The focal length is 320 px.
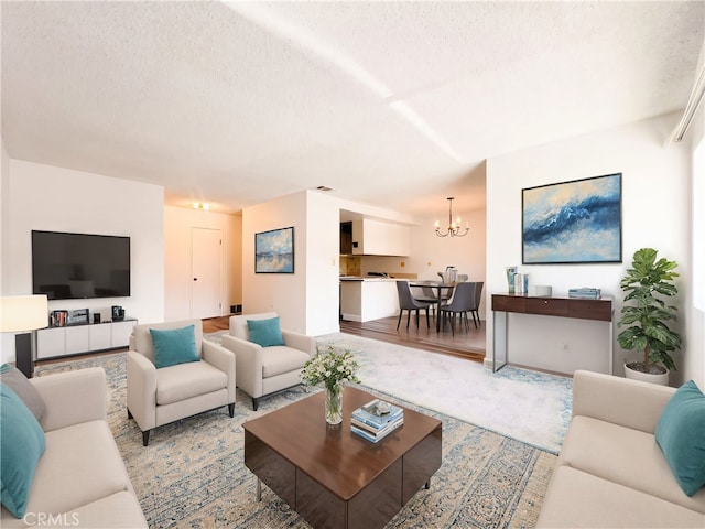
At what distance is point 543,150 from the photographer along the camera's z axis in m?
3.60

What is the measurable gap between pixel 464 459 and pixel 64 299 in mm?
5261

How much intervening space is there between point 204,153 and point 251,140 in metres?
0.77

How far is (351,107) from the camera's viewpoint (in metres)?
2.71

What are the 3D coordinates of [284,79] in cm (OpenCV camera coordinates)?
(-50, -135, 232)

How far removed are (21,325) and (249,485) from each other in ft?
6.08

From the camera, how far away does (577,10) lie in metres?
1.70

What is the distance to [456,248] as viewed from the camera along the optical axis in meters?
7.87

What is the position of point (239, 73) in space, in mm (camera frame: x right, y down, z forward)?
(-798, -1351, 2238)

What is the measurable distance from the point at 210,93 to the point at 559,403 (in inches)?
155

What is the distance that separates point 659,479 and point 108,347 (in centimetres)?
575

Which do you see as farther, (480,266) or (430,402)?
(480,266)

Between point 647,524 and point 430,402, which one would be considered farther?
point 430,402

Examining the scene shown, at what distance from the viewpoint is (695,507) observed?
112 centimetres

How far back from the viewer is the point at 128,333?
468 centimetres

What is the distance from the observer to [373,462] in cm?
145

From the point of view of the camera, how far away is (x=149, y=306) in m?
5.13

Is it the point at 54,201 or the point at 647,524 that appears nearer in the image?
the point at 647,524

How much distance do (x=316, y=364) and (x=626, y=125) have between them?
371 cm

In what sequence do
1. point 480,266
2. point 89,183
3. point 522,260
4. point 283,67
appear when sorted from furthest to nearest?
point 480,266 > point 89,183 > point 522,260 > point 283,67

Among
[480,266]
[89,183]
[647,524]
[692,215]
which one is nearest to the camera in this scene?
[647,524]

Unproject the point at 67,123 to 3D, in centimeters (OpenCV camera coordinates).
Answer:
(-270, -133, 301)

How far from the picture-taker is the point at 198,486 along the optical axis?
69.8 inches
